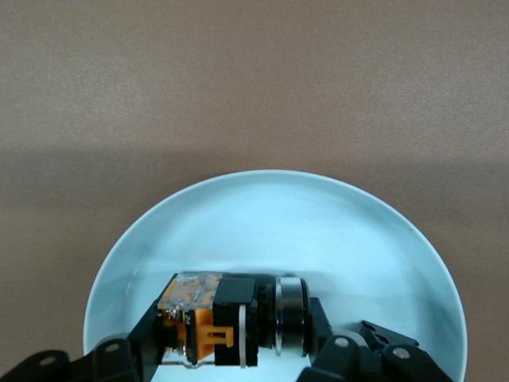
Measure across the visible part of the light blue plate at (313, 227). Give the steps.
True size ≈ 15.9 cm
Opposite edges: (108, 256), (452, 282)
Size in the image = √((452 − 108)² + (282 − 256)²) = 345 px
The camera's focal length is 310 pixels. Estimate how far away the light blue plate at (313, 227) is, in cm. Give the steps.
Depth = focal length × true size ÷ size in the image = 310 × 15.9 ÷ 345 = 14.3 cm
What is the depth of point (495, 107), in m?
0.144
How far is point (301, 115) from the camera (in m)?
0.149
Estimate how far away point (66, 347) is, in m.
0.176
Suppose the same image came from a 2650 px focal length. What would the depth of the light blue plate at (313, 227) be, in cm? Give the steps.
Depth = focal length × true size ÷ size in the image = 2650 × 15.9 ÷ 345 = 122.1 cm
